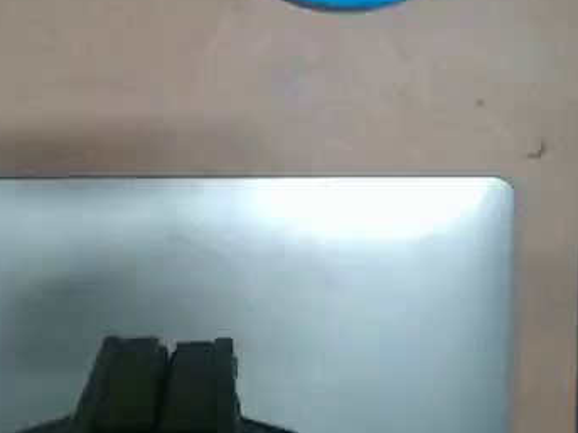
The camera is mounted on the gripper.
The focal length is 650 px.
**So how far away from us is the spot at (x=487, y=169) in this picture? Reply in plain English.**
Around 321 millimeters.

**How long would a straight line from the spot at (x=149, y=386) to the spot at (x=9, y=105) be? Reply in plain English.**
It comes to 209 millimeters.

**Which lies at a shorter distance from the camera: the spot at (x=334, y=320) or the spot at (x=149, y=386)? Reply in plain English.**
Looks like the spot at (x=149, y=386).

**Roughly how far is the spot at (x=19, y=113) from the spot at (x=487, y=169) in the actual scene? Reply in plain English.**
~222 millimeters

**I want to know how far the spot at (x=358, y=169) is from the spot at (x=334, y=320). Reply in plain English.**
About 72 millimeters, straight-line.

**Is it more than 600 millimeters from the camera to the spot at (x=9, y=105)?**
no

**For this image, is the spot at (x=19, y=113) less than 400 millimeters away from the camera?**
yes

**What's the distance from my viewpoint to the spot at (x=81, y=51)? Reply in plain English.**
Maybe 286 millimeters.

